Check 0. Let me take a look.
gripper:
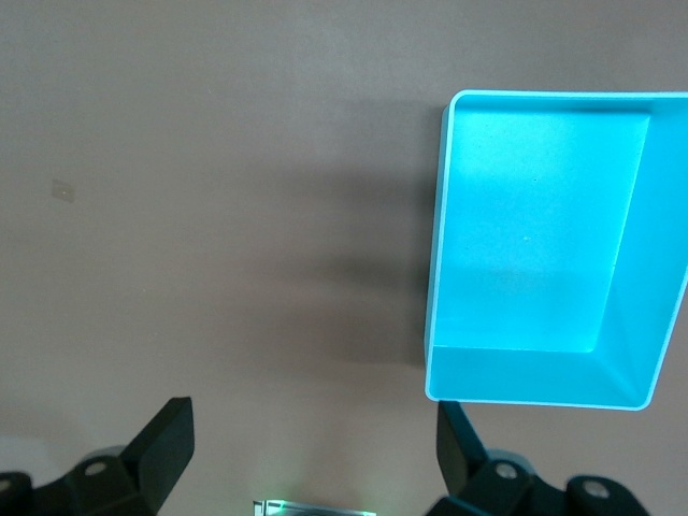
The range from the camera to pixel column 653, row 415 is 22.0 in.
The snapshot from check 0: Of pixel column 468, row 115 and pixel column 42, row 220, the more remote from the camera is pixel column 42, row 220.
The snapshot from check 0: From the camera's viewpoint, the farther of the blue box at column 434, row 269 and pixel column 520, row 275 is pixel column 520, row 275.
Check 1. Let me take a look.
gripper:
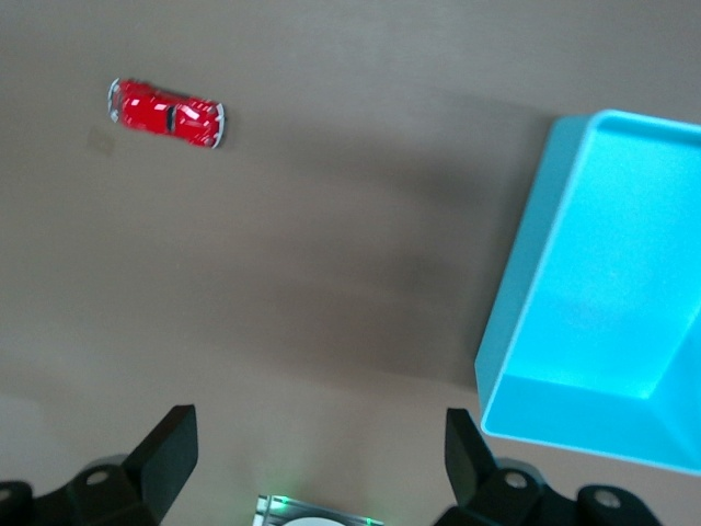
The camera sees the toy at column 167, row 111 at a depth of 16.0 in.
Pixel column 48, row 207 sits 19.0 in from the camera.
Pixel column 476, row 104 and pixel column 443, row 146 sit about 1.9 in from each other.
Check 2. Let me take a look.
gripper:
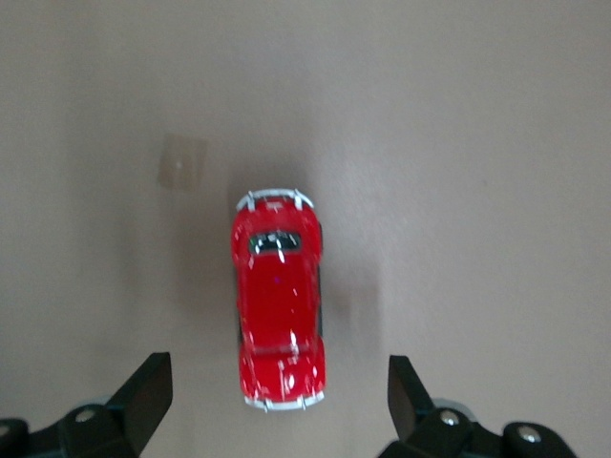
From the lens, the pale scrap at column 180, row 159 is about 7.7 in away.
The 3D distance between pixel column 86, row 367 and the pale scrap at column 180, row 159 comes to 5.0 in.
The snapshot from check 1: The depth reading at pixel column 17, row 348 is 22.3 in.
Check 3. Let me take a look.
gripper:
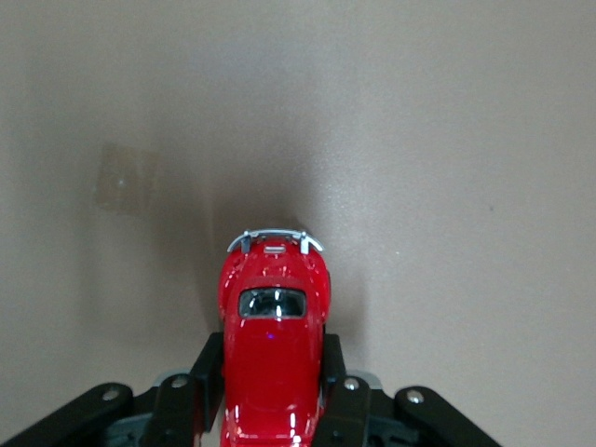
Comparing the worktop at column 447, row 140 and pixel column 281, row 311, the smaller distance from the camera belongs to pixel column 281, row 311.
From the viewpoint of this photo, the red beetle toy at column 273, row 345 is 4.9 in away.
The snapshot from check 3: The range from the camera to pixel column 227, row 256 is 6.3 in.
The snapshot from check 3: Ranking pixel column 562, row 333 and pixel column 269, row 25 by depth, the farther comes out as pixel column 562, row 333.
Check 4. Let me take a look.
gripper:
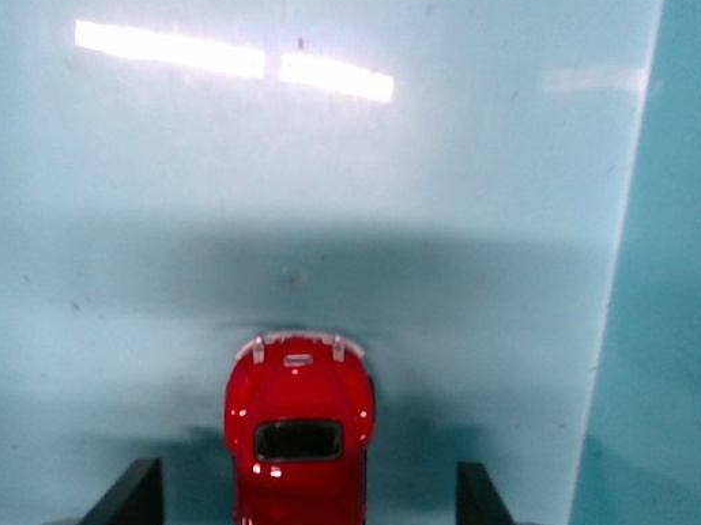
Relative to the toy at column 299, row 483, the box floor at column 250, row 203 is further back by 0.9 in.
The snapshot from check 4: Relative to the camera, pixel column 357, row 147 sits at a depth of 6.4 in.
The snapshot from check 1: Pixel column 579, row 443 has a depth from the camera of 17.0 in.
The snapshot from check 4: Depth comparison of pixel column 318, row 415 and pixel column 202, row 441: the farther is pixel column 202, row 441.
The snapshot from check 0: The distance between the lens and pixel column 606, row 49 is 16.7 in.
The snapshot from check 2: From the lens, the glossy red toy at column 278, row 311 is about 6.8 in away.
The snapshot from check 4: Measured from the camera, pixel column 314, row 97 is 6.3 in away.
